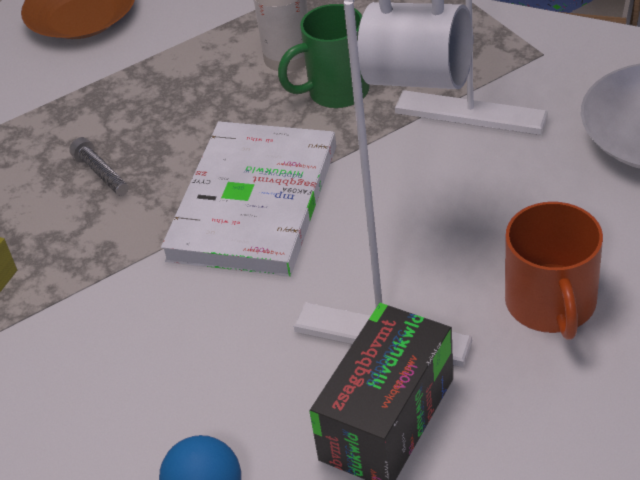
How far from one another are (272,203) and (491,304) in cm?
24.5

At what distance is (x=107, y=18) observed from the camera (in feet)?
4.907

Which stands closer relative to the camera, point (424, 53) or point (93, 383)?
point (424, 53)

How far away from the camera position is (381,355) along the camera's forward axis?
997 millimetres

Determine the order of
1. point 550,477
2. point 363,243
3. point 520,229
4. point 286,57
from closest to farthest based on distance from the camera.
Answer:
point 550,477 < point 520,229 < point 363,243 < point 286,57

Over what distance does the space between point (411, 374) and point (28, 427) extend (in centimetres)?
35.0

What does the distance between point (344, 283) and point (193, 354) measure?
0.159m

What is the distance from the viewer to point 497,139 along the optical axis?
50.19 inches

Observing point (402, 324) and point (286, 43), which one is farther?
point (286, 43)

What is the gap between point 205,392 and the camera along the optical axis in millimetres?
1081

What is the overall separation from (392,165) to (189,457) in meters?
0.436

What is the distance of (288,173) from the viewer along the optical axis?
123.7 centimetres

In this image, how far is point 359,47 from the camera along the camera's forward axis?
3.310 feet

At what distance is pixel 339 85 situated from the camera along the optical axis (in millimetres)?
1311

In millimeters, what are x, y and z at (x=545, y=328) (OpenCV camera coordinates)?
(202, 79, 1085)

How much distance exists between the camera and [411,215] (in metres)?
1.209

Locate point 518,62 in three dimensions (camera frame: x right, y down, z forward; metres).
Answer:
(0.223, -0.199, 1.358)

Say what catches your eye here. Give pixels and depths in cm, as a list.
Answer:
- mug (555, 247): 112.3 cm
- box (383, 394): 96.9 cm
